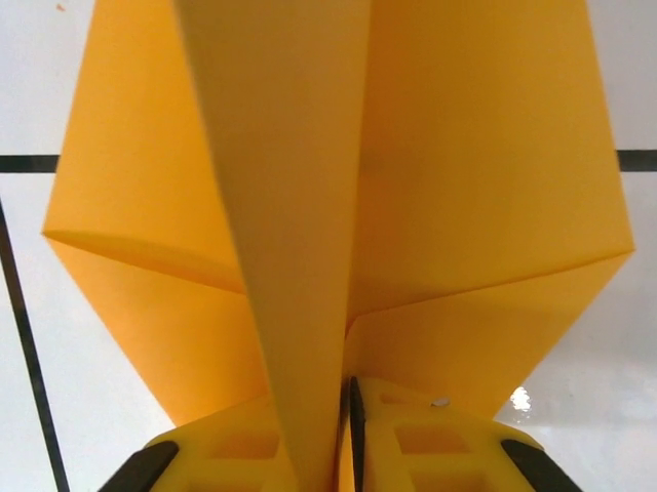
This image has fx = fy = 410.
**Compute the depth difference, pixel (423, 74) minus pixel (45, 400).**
approximately -1.5 inches

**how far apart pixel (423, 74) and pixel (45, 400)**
approximately 4.9 inches

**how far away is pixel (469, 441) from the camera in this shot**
approximately 2.5 inches

